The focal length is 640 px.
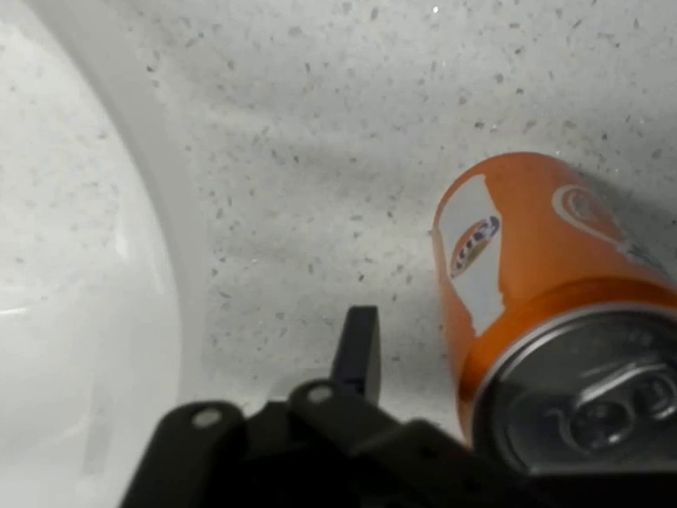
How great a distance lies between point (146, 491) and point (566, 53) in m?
0.165

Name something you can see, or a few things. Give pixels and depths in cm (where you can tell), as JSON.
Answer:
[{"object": "can", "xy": [539, 237], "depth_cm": 14.6}, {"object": "translucent bowl", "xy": [137, 133]}]

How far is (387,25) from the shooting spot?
0.190m

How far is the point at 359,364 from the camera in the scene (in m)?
0.130

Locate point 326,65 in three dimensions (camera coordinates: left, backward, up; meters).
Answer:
(0.003, -0.197, 0.057)

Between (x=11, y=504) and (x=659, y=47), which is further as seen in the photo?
(x=11, y=504)

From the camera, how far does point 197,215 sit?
21.9cm

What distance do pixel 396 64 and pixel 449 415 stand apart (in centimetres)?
13.6

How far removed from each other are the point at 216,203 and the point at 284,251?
2.7 centimetres

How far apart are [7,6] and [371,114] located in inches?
4.21

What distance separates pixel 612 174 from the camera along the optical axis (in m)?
0.203

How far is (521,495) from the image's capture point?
77 mm

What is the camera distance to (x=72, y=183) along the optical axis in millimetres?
219

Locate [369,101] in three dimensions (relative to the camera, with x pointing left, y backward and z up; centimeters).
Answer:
(-1.0, -20.0, 4.8)

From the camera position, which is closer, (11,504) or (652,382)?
(652,382)

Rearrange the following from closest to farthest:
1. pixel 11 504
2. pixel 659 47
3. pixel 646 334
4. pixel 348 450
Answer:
1. pixel 348 450
2. pixel 646 334
3. pixel 659 47
4. pixel 11 504

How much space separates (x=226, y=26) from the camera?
7.68 inches

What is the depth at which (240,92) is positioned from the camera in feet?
0.664
